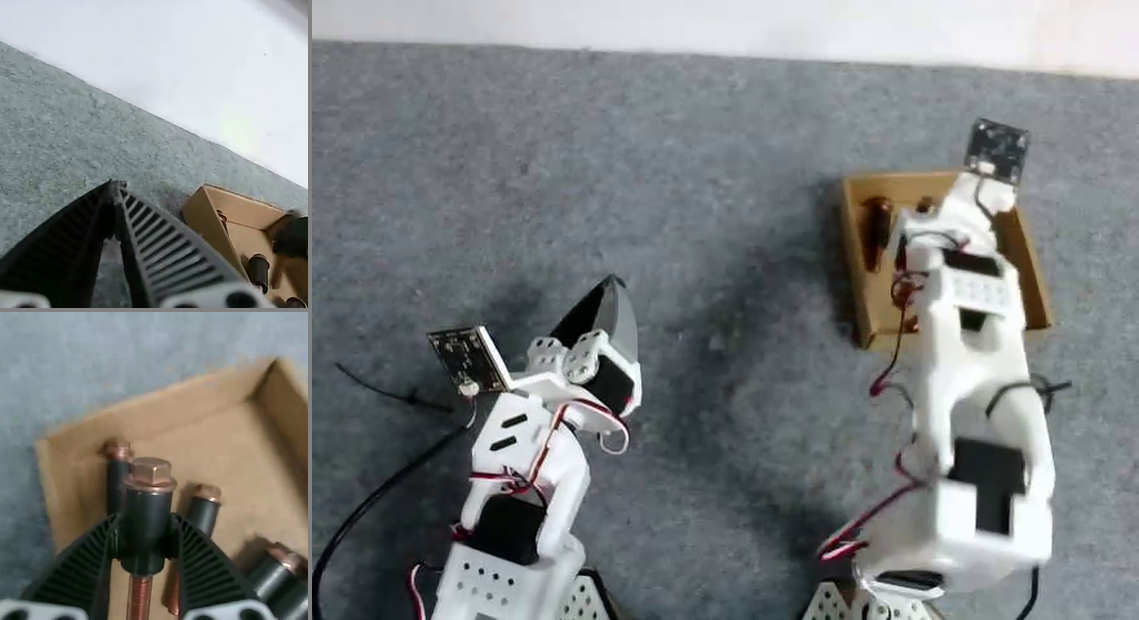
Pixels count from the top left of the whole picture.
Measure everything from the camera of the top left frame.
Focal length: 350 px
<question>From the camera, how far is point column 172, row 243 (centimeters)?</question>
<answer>10.2 cm</answer>
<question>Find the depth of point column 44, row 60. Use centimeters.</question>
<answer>42.9 cm</answer>
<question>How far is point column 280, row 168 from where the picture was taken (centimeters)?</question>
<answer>65.4 cm</answer>
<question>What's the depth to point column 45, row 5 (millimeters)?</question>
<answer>387 mm</answer>
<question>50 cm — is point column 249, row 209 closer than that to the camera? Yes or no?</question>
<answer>yes</answer>
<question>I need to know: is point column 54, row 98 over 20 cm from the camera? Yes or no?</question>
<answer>yes</answer>
